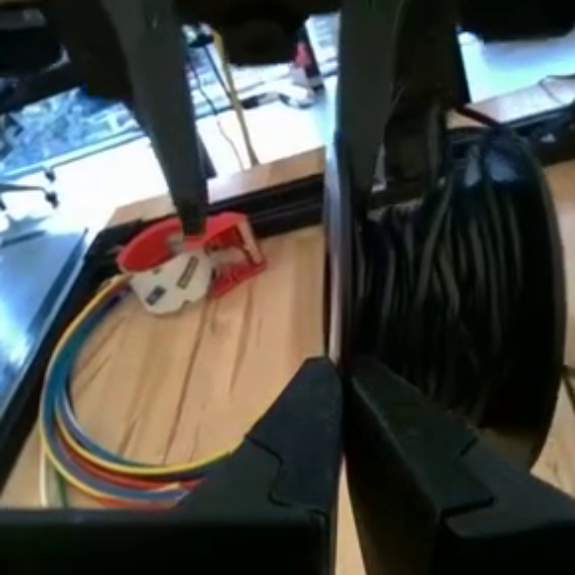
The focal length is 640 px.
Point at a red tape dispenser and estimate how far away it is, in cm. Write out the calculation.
Pixel: (179, 268)
Edges: (132, 282), (253, 232)
Apparent span = sqrt((253 - 132)^2 + (282 - 232)^2) = 131 px
Physical span: about 12.2 cm
Distance = focal length * physical span / apparent span = 640 * 12.2 / 131 = 59.6 cm
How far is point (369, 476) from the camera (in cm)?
8.2
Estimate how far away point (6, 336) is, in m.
2.448
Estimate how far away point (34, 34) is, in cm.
19.0
